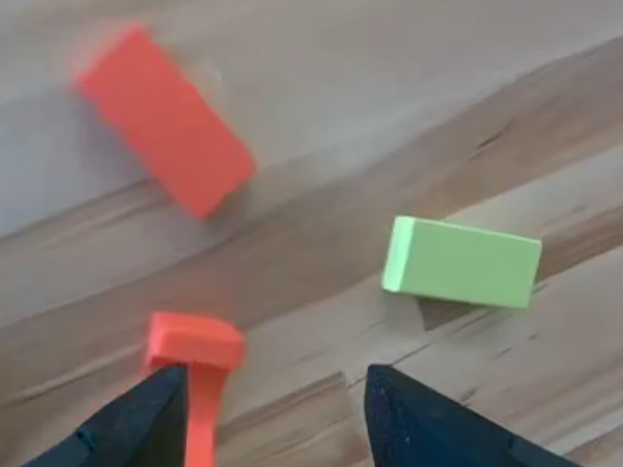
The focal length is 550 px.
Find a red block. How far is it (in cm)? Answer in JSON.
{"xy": [138, 89], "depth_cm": 17.8}
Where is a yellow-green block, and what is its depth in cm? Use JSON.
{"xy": [462, 264], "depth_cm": 21.5}
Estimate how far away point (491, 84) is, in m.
0.217
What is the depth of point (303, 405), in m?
0.226
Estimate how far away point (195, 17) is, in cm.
18.9
